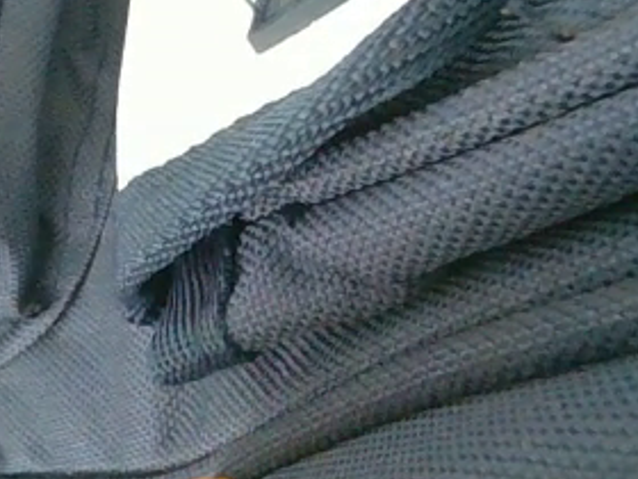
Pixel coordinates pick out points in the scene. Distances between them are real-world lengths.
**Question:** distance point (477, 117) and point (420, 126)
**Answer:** 0.5 cm.

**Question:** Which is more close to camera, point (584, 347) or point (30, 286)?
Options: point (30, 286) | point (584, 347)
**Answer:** point (584, 347)

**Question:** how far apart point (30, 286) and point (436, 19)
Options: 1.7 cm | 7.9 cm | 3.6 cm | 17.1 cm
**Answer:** 7.9 cm

